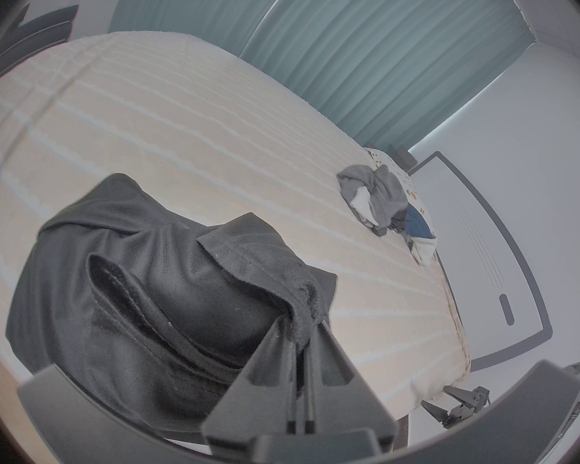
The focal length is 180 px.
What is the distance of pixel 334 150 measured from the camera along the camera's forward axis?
687 mm

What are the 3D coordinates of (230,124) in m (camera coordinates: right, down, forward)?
(-0.133, -0.233, 0.336)

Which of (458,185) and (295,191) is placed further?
(458,185)

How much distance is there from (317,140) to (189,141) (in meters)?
0.509

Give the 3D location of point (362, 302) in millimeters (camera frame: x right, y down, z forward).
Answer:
(131, 130, 293)

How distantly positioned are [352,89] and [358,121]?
0.293m

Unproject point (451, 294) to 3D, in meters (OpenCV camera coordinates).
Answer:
(0.852, 0.343, 0.687)

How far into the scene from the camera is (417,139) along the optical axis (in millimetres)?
1379

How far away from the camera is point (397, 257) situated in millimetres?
497

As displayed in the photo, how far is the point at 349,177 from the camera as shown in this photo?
50.8 centimetres

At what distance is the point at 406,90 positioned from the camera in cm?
103.8

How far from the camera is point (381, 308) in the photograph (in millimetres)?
319

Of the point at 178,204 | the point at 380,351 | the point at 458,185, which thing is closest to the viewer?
the point at 178,204

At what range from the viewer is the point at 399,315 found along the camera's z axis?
0.344 m

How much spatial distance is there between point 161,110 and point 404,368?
2.251 ft

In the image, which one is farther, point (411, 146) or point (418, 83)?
point (411, 146)

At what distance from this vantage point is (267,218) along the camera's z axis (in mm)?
263

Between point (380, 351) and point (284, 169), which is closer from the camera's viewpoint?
point (380, 351)

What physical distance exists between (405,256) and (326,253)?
1.403 feet

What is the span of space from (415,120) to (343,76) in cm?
80.1

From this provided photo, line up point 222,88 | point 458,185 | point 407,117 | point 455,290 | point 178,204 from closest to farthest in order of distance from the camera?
point 178,204 < point 222,88 < point 455,290 < point 458,185 < point 407,117

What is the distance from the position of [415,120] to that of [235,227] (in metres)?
1.924

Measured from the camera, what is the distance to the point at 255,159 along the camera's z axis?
1.058 ft
